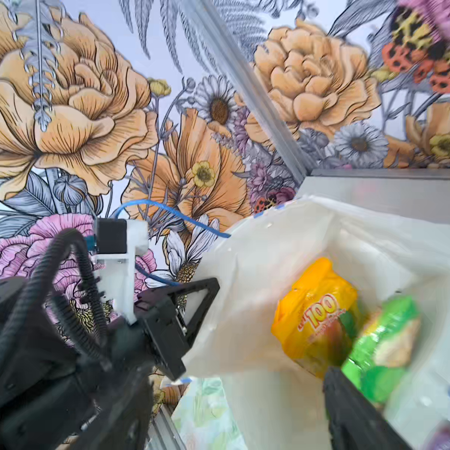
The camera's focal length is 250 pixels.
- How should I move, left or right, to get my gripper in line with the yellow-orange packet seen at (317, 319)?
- Right.
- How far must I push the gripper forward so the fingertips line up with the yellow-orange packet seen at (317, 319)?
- Approximately 0.170 meters.
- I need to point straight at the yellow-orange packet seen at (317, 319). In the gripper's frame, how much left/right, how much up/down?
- Right: 0.101 meters, down: 0.133 meters.
